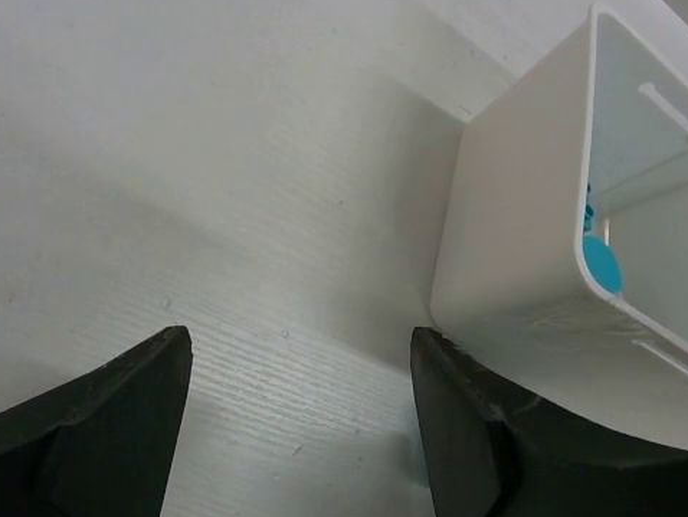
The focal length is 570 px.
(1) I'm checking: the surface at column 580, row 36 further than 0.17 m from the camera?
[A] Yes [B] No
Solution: [A]
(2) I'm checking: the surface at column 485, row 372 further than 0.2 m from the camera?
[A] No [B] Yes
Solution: [A]
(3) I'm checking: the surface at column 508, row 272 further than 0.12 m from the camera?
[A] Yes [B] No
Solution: [A]
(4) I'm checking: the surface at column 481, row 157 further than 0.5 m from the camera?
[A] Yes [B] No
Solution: [B]
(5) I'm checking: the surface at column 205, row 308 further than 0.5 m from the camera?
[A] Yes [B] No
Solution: [B]
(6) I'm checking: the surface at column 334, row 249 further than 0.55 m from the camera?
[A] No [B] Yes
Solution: [A]
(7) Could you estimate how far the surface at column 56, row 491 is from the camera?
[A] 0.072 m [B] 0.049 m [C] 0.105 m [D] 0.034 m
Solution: [A]
